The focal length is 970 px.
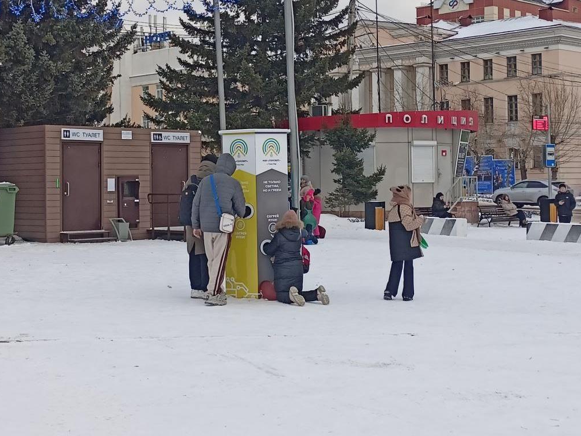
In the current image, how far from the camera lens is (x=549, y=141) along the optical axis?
3616 cm

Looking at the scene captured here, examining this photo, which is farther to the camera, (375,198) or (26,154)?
(375,198)

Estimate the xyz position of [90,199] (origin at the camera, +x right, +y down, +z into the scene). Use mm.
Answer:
(-4478, -405, 21844)

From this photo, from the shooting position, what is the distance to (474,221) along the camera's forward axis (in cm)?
3319

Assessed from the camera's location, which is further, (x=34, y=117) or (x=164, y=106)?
(x=164, y=106)

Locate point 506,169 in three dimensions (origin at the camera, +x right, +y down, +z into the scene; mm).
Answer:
(13005, -2922, 58719)

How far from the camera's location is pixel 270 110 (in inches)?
1403

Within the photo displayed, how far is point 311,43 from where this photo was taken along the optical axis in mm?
37000

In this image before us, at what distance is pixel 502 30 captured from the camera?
237 ft

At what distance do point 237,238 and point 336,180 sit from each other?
73.7 ft

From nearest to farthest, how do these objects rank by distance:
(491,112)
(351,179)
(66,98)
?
(66,98)
(351,179)
(491,112)

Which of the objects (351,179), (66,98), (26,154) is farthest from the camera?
(351,179)

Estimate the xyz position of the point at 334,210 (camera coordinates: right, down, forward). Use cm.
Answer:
(155, -28, 3466)

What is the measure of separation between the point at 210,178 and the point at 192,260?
4.56 ft

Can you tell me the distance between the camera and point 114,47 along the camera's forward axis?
27547 mm

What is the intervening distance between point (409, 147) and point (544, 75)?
3711cm

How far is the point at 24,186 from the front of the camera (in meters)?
21.5

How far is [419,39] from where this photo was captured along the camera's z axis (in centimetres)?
7388

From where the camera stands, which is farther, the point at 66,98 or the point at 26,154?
the point at 66,98

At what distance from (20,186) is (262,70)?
15.5 m

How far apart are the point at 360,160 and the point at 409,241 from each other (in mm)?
21243

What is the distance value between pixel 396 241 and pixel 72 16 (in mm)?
15087

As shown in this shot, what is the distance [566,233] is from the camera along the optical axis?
2225 cm
